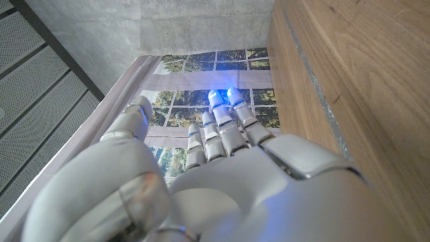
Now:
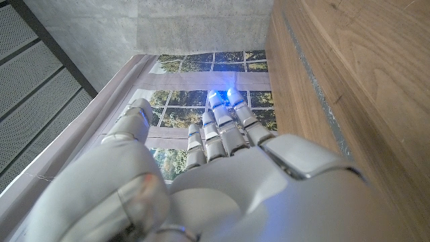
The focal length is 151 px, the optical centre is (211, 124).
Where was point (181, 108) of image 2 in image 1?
[185, 108]
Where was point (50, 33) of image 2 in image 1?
[57, 38]
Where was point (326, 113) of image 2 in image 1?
[326, 112]
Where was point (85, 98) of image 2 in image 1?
[92, 99]
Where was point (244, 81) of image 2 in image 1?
[246, 79]
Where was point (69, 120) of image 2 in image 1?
[77, 122]
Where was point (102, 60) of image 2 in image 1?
[107, 62]
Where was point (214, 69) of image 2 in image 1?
[217, 68]
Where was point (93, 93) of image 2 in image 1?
[99, 95]
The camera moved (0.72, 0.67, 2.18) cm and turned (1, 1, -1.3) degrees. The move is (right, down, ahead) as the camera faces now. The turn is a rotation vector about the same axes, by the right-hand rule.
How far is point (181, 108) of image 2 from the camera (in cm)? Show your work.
Same point in image 1: (185, 108)
Lens distortion: small
With the camera's turn undone = (185, 108) rotated by (-1, -1, 1.3) degrees = (183, 110)
Shift in x = 183 - 181 = 2 px, too small to triangulate
Estimated depth ≈ 70.1 cm
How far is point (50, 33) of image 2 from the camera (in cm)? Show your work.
Same point in image 1: (57, 38)
Lens distortion: small, but non-square pixels can throw off triangulation
Estimated depth ≈ 110.2 cm
